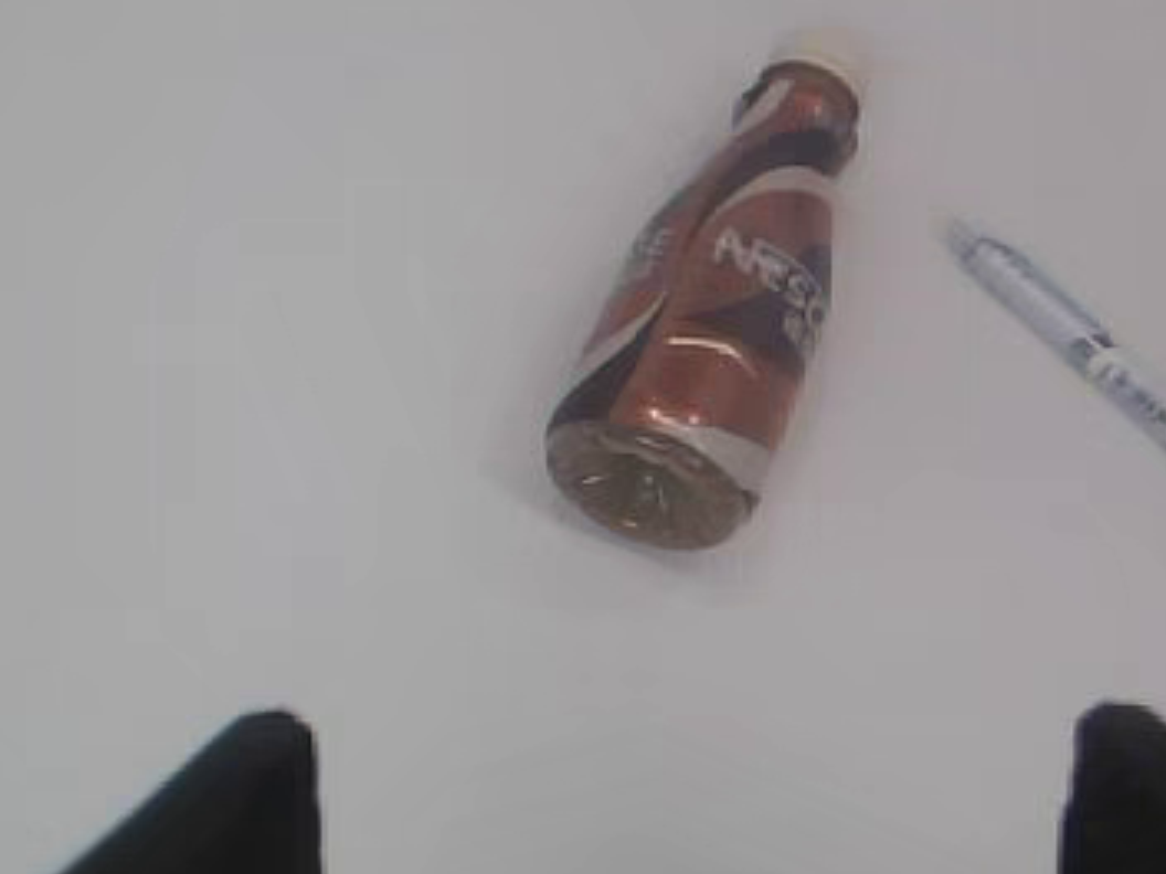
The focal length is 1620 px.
**Can the hand, opened 3.9 cm, get around the bottle at (667, 432)? Answer yes or no.**
no

**Out of the bottle at (667, 432) and the blue-and-white pen, which is closer in? Reply in plain English.**
That's the bottle.

